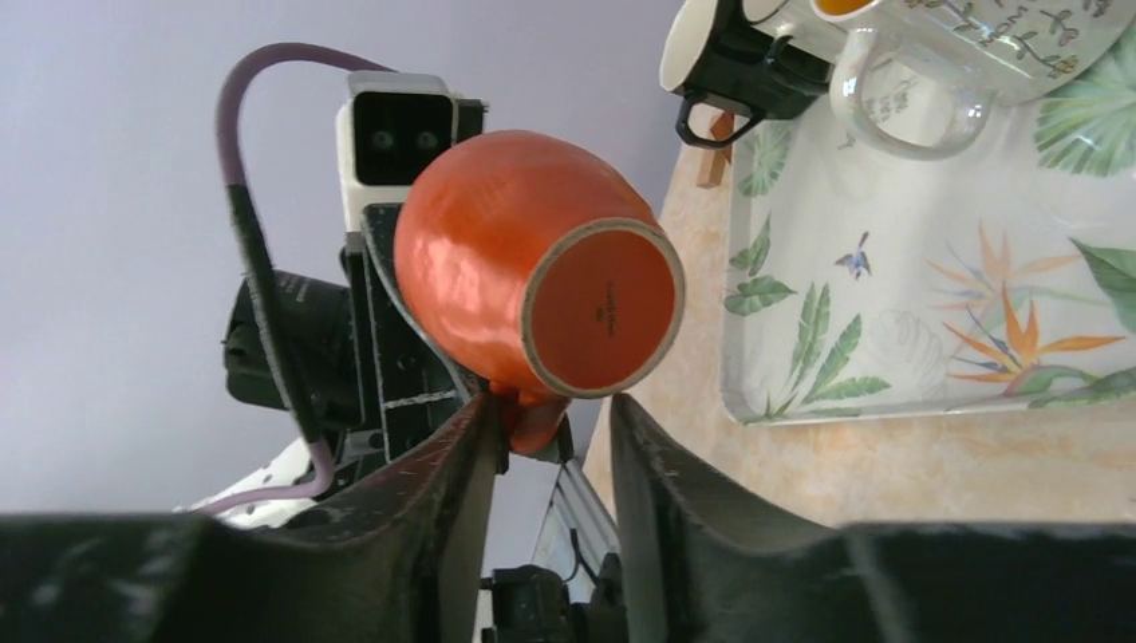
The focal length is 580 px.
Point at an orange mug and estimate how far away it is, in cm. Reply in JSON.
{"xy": [541, 284], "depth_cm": 10.6}
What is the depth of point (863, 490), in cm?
34.7
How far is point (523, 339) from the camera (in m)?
0.11
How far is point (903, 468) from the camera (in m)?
0.33
